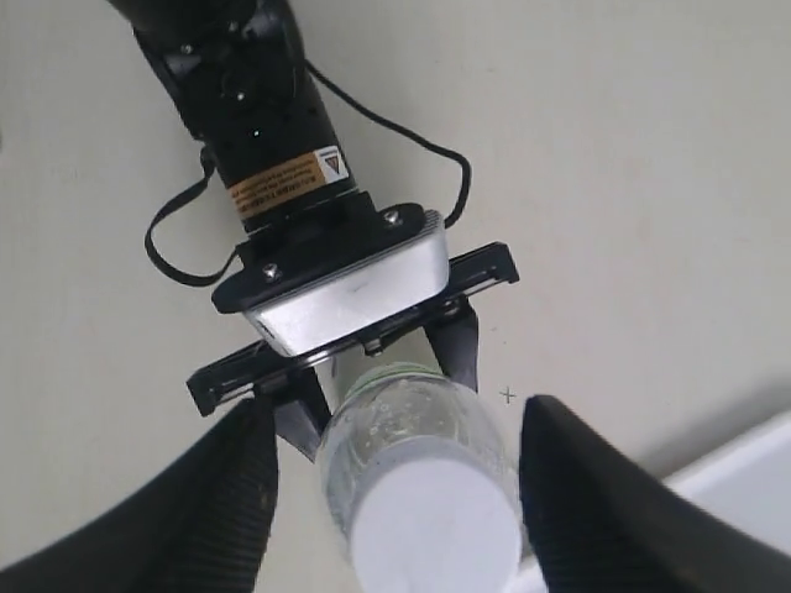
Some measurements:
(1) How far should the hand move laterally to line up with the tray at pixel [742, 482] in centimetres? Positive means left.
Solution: -21.1
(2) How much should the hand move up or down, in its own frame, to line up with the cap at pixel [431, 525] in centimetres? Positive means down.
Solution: 2.5
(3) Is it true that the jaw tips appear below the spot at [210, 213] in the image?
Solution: yes
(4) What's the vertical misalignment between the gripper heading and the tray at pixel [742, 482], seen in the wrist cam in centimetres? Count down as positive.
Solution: 17.6
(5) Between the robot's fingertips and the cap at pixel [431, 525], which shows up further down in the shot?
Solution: the cap at pixel [431, 525]
